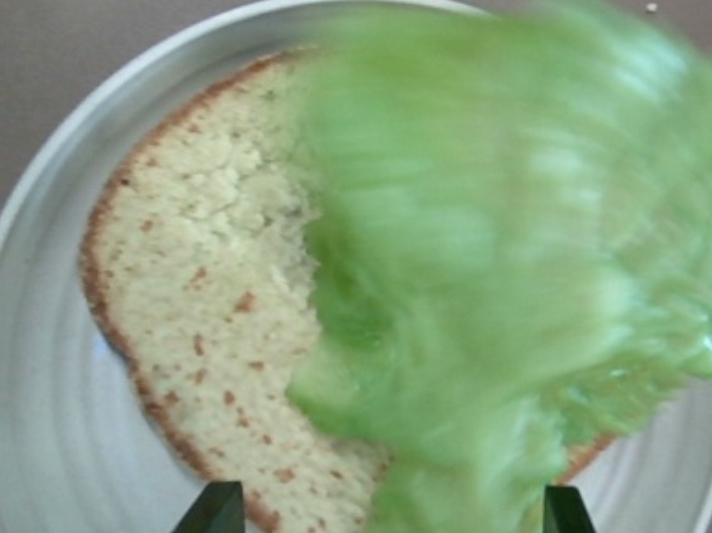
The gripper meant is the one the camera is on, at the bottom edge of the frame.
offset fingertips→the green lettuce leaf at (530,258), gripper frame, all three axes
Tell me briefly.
Shift 3.0 centimetres right, 6.0 centimetres up and 0.1 centimetres back.
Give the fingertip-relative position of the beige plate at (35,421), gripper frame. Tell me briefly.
Go 8.9 centimetres left, 1.9 centimetres up and 1.2 centimetres forward.
